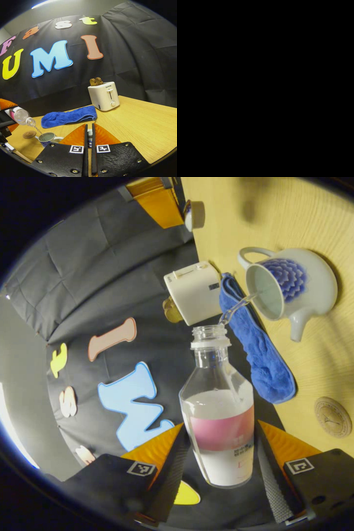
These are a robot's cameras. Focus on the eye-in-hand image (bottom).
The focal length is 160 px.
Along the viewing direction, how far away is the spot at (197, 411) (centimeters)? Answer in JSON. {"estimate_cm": 9.7}
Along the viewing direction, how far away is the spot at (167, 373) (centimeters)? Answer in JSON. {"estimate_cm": 52.9}
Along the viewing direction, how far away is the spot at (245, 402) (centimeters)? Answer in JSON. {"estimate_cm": 9.3}
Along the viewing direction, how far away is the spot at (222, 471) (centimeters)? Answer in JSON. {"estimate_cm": 9.3}
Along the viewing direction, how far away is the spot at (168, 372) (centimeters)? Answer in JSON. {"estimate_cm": 52.8}
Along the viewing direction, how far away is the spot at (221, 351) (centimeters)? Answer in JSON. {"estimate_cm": 10.3}
